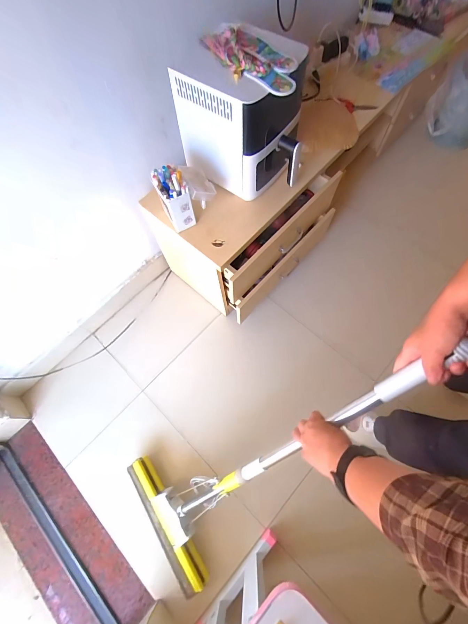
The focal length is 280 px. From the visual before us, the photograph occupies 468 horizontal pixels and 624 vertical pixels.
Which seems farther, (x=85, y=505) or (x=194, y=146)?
(x=85, y=505)

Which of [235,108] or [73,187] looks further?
[73,187]

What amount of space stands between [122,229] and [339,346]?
98.8 centimetres

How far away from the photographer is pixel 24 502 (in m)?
0.973

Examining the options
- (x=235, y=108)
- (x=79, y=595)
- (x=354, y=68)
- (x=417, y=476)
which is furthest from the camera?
(x=354, y=68)

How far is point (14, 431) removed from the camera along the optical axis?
102.2cm

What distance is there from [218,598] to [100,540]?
1.344 ft

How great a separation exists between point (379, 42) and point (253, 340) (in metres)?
1.203

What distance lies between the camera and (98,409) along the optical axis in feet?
3.386

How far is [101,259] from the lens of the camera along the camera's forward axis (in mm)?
1021

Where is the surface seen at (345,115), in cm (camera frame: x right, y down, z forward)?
(37.0, -64.9, 92.2)

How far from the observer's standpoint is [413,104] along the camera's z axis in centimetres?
123.9

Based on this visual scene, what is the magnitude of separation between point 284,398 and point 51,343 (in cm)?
92.1

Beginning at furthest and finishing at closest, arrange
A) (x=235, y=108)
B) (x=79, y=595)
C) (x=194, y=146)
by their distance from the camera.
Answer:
(x=79, y=595) > (x=194, y=146) > (x=235, y=108)

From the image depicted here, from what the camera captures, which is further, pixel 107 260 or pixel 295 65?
pixel 107 260

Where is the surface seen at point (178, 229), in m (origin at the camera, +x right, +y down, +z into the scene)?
(-0.158, -0.234, 0.796)

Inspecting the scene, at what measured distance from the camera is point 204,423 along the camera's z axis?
3.463ft

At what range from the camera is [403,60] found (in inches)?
41.56

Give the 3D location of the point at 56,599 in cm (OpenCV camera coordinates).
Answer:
(-55.9, 90.5, 87.9)

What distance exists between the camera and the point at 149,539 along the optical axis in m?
0.884

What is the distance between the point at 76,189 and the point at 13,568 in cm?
124.9

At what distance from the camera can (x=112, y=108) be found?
707 millimetres

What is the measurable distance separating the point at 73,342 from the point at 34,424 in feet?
1.074
